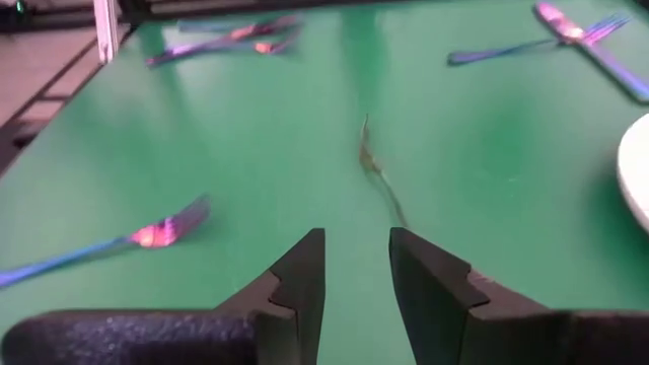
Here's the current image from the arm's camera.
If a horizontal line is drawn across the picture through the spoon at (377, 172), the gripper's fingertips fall below it.
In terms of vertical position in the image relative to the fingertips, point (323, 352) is further down.
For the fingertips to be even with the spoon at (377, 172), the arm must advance 7 inches.
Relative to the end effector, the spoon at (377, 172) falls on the right.
